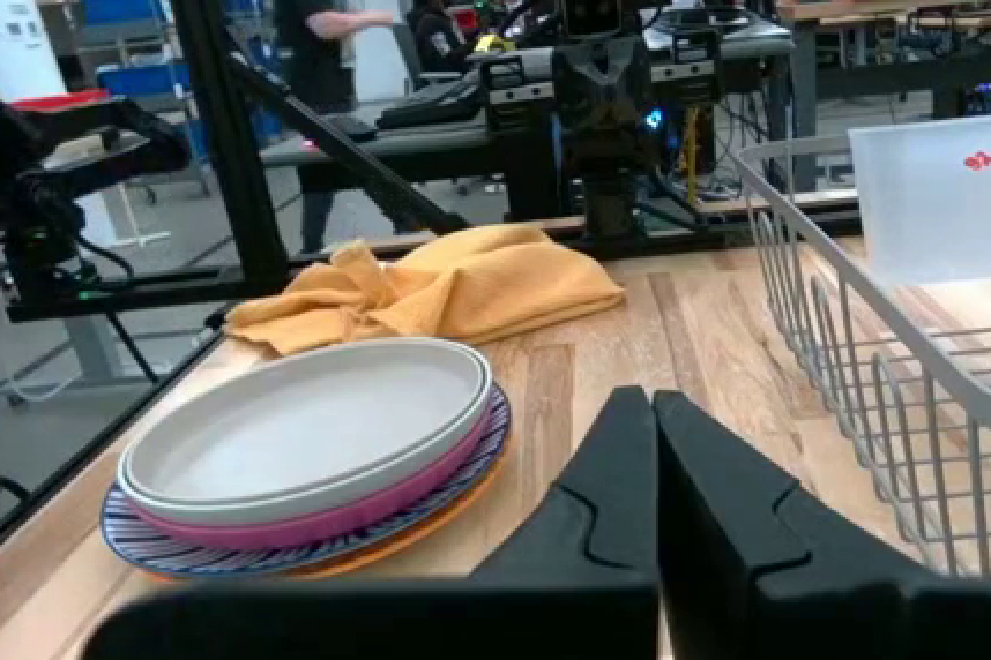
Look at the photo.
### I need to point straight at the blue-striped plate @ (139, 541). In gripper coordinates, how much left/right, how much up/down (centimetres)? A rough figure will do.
left 22 cm / down 18 cm

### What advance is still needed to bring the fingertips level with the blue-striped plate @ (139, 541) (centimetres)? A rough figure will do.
roughly 19 cm

